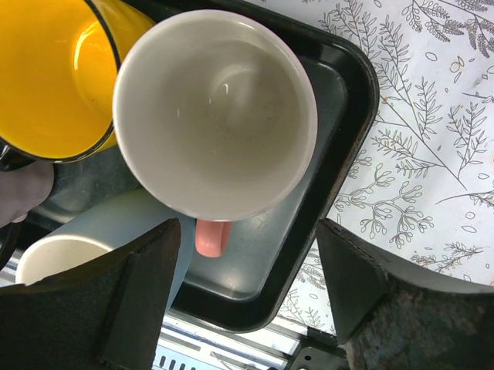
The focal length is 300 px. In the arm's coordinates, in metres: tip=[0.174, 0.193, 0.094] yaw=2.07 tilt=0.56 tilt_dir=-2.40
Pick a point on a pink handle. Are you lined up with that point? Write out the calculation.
Pink handle: pixel (211, 233)
Going straight down, the gripper lands at: (267, 175)
Gap right in the picture ≈ -0.020 m
Gap up in the picture ≈ -0.007 m
Picture right, in the arm's axes = (cos(yaw), sin(yaw)) = (cos(2.07), sin(2.07)) = (-0.479, 0.878)
Picture up, in the arm's axes = (-sin(yaw), cos(yaw)) = (-0.878, -0.479)
Move = gap right * picture right + gap up * picture up = -0.020 * (-0.479, 0.878) + (-0.007) * (-0.878, -0.479) = (0.016, -0.014) m
Target = tip + move = (0.174, 0.193) + (0.016, -0.014) = (0.190, 0.179) m
Length of the move = sqrt(0.016^2 + (-0.014)^2) = 0.021 m
Lined up (within 0.02 m)? 0.021 >= 0.02, so no
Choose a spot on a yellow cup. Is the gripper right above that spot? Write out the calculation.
Yellow cup: pixel (65, 48)
Going straight down, the gripper lands at: (267, 175)
Gap right in the picture ≈ -0.134 m
Gap up in the picture ≈ 0.091 m
Picture right, in the arm's axes = (cos(yaw), sin(yaw)) = (cos(2.07), sin(2.07)) = (-0.479, 0.878)
Picture up, in the arm's axes = (-sin(yaw), cos(yaw)) = (-0.878, -0.479)
Move = gap right * picture right + gap up * picture up = -0.134 * (-0.479, 0.878) + 0.091 * (-0.878, -0.479) = (-0.016, -0.161) m
Target = tip + move = (0.174, 0.193) + (-0.016, -0.161) = (0.158, 0.032) m
Length of the move = sqrt((-0.016)^2 + (-0.161)^2) = 0.162 m
Lined up (within 0.02 m)? 0.162 >= 0.02, so no
